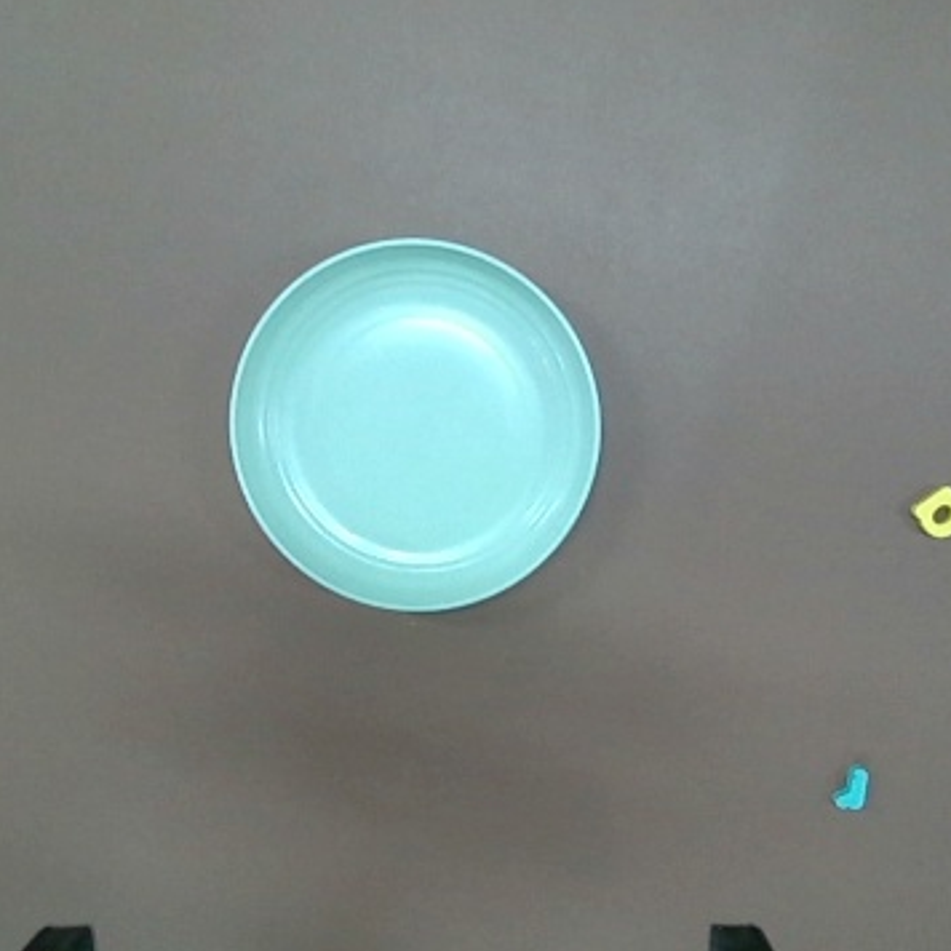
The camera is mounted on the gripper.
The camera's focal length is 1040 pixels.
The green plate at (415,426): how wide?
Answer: approximately 199 millimeters
